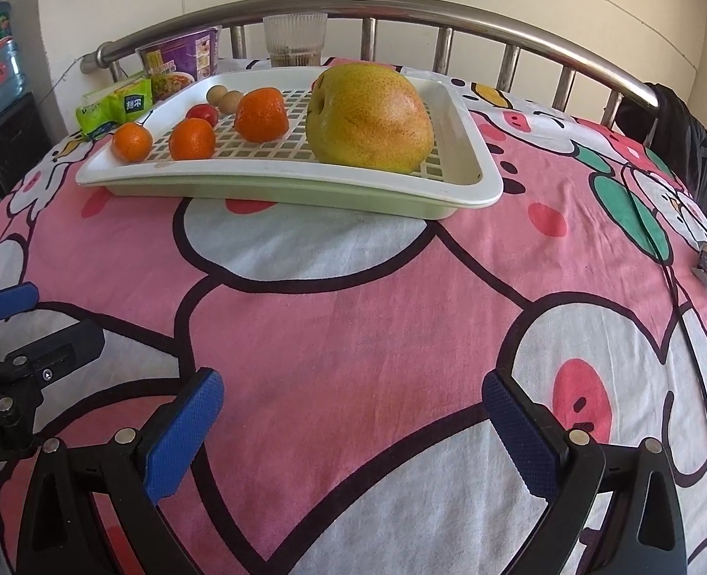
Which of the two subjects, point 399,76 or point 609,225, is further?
point 609,225

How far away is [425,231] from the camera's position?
17.8cm

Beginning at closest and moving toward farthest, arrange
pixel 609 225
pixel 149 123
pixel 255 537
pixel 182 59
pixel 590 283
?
pixel 255 537 < pixel 590 283 < pixel 609 225 < pixel 149 123 < pixel 182 59

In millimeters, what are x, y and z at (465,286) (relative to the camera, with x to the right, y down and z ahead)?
(58, 0, 155)

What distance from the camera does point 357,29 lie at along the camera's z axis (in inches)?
17.31

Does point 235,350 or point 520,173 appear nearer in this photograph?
point 235,350

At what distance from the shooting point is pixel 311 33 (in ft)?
0.966

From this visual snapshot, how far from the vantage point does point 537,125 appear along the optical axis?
1.067ft

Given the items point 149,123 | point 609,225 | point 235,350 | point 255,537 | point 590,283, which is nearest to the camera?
point 255,537

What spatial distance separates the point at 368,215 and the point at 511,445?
0.475 ft

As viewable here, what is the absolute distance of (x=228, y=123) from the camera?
0.814ft

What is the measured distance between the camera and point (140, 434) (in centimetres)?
6.4

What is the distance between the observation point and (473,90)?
39.9cm

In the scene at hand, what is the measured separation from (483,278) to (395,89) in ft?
0.365

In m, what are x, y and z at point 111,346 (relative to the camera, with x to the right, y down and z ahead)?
(-0.123, 0.031, 0.120)

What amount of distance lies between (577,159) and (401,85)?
0.959 ft

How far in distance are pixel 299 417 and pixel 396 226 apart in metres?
0.118

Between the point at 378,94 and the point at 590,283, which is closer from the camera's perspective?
the point at 378,94

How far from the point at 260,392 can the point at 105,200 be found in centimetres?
22.0

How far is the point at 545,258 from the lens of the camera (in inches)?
6.72

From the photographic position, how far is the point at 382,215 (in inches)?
7.23

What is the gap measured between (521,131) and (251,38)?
0.559 m

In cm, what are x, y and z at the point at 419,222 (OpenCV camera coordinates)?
(4.0, -3.9, 18.3)
